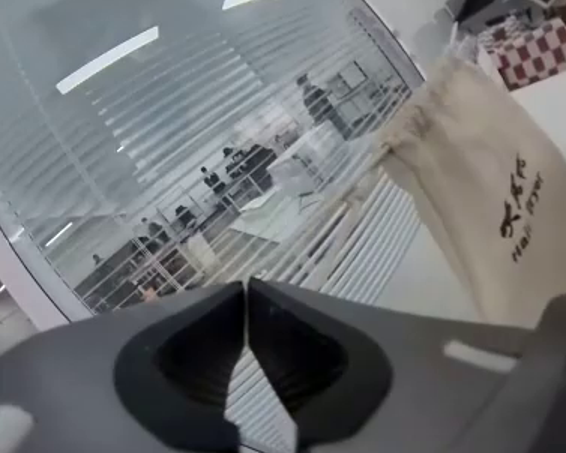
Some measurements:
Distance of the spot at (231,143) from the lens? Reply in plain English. Relative to the camera, the spot at (231,143) sits at a depth of 366 mm.
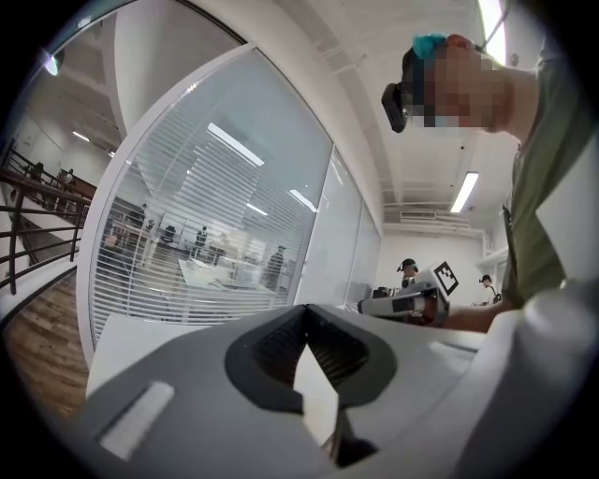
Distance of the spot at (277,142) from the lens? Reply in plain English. Relative to the camera, the spot at (277,142) sits at a depth of 723 mm.
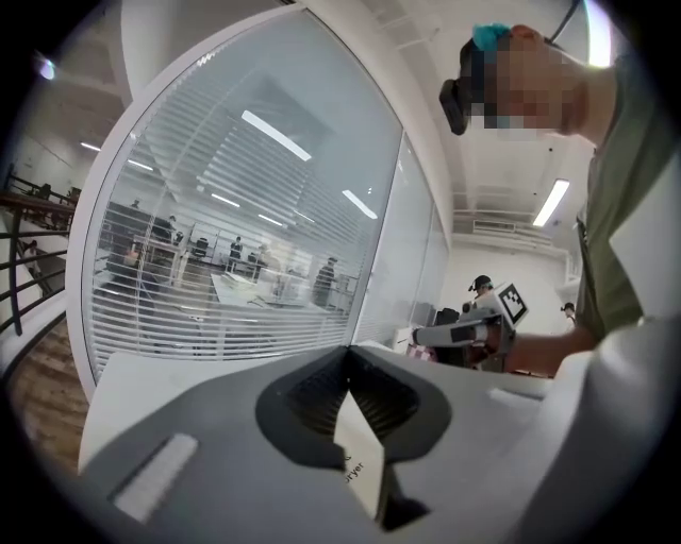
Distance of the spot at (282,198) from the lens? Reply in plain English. Relative to the camera, the spot at (282,198) sits at a depth of 475 mm.
